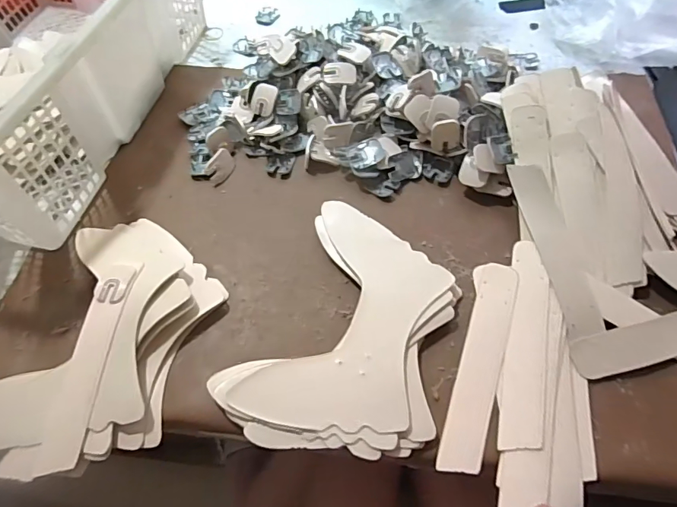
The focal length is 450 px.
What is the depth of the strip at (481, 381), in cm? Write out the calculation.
Edge pixels: (499, 264), (456, 473)
True size ≈ 18.6 cm
Size in the image = √((499 - 456)² + (473 - 264)²) = 213 px
Depth = focal length × true size / size in the image = 450 × 18.6 / 213 = 39.3 cm
